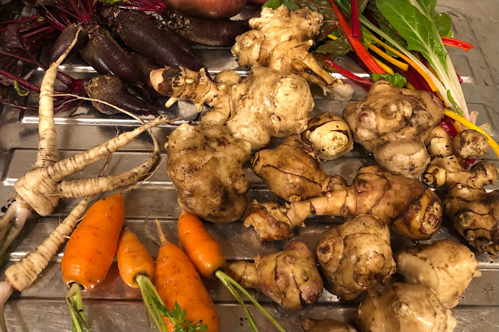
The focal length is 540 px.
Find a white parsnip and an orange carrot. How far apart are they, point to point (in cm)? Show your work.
White parsnip: at (54, 173), depth ≈ 38.5 cm
Orange carrot: at (94, 243), depth ≈ 36.5 cm
Difference in the image plane ≈ 5.8 cm
Depth difference = 38.5 − 36.5 = 2.0 cm
Total distance = √(difference in the image plane² + depth difference²) = √(5.8² + 2.0²) = 6.1 cm
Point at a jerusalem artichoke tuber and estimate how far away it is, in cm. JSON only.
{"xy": [358, 201], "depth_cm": 38.1}
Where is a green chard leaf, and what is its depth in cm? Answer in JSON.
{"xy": [391, 79], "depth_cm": 44.7}
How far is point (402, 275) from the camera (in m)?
0.374
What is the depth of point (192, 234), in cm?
37.6
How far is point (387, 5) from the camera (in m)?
0.449
